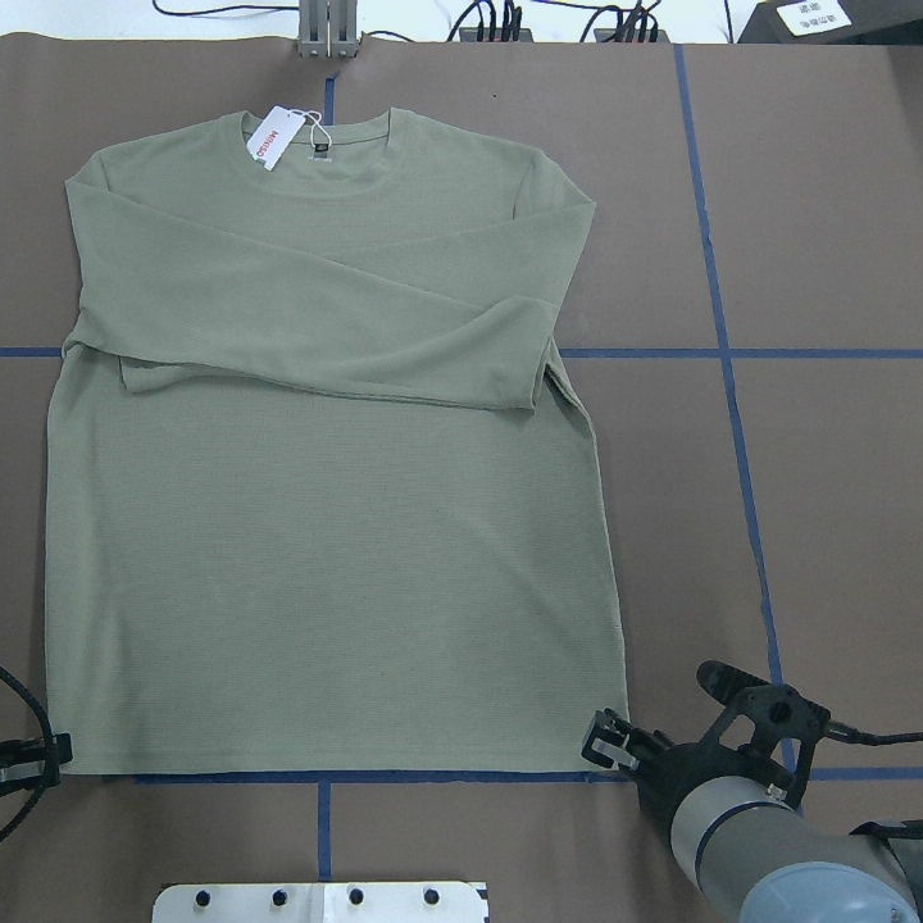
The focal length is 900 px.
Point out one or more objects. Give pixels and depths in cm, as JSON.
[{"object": "aluminium frame post", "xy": [324, 27], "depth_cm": 98.7}, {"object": "white hang tag", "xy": [273, 136], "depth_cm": 98.2}]
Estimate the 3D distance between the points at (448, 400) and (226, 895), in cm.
47.8
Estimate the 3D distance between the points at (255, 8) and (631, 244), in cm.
62.1
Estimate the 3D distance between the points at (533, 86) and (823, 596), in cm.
63.0
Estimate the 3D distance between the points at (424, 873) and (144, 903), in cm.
22.7
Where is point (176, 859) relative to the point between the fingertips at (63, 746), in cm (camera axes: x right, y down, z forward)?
8.0, 10.4, 3.8
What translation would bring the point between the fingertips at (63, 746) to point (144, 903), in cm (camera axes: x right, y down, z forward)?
5.8, 13.2, 2.2
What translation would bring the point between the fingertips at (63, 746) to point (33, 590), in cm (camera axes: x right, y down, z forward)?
-6.2, -10.5, 11.1
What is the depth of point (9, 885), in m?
0.725
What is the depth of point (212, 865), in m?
0.731
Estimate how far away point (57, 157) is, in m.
0.981
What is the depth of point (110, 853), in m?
0.735
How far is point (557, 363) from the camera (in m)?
0.879
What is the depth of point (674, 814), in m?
0.565
